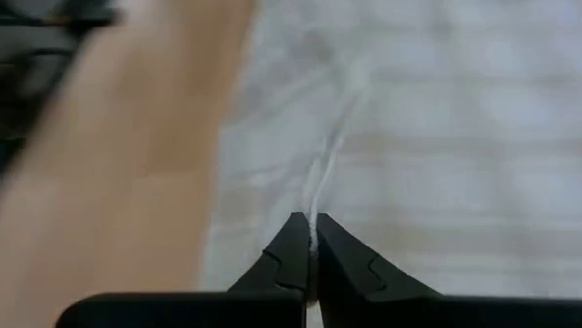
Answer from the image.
| point x=227, y=286 depth from viewpoint | 18 centimetres |
| farther one between point x=476, y=13 and point x=325, y=137 | Point x=476, y=13 |
| point x=192, y=185 z distance from camera | 22 centimetres |
| distance from point x=476, y=13 to point x=449, y=27 | 4 centimetres |
| camera range to point x=545, y=215 | 20 centimetres |
| point x=298, y=95 → point x=192, y=185 length | 11 centimetres |
| camera depth of point x=298, y=95 | 27 centimetres |
| range to point x=449, y=27 | 32 centimetres |
